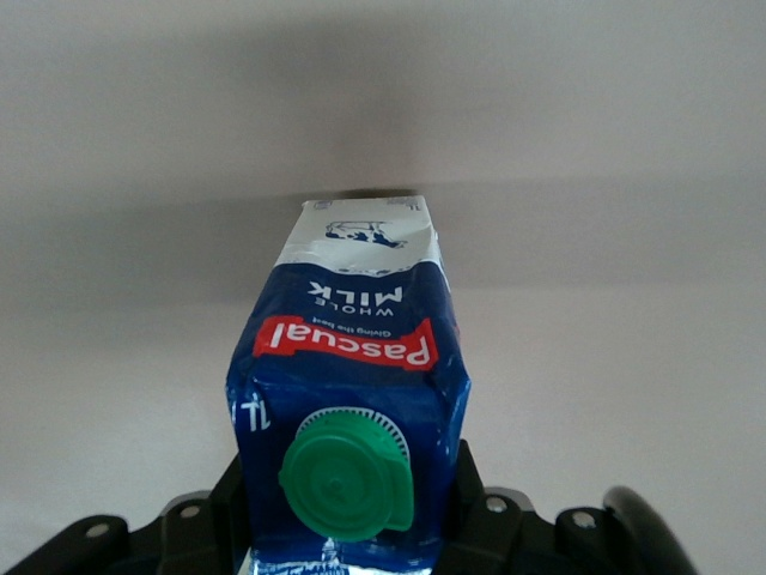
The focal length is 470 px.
The real width of the green cap at (x=344, y=476) is roughly 3.1 cm.
The green cap at (x=344, y=476) has a depth from the camera of 11.0 cm.
